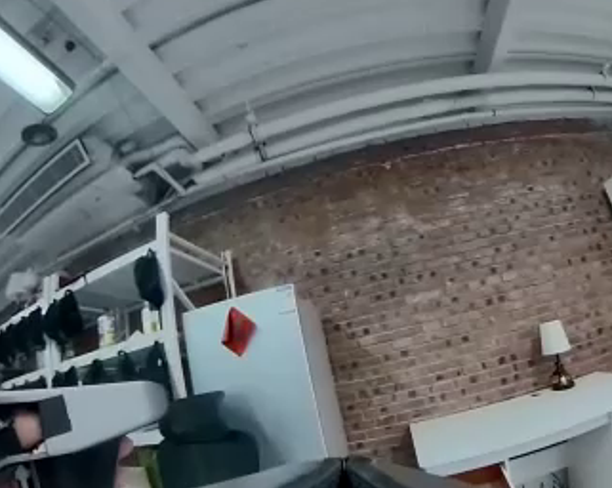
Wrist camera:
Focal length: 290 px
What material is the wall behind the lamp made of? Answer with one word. Brick
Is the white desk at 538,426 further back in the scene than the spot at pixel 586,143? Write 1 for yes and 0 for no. 0
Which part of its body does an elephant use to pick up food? Its trunk
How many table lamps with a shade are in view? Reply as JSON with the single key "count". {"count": 1}
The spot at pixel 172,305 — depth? About 1.21m
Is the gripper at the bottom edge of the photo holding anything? No, it doesn't appear to be holding anything.
